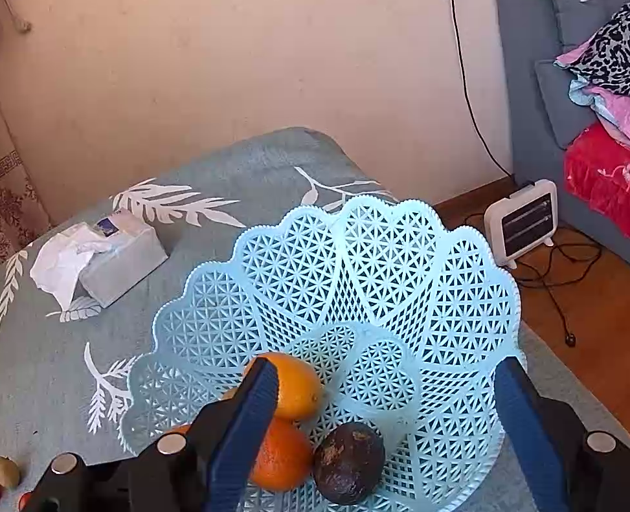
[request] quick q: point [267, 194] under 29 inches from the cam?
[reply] yep
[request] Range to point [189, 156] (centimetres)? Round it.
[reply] 120
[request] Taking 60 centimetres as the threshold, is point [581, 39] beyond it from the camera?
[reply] yep
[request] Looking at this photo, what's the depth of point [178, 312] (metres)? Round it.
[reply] 0.25
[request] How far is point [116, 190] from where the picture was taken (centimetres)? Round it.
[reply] 118
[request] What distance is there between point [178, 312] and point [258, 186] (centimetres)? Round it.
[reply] 25
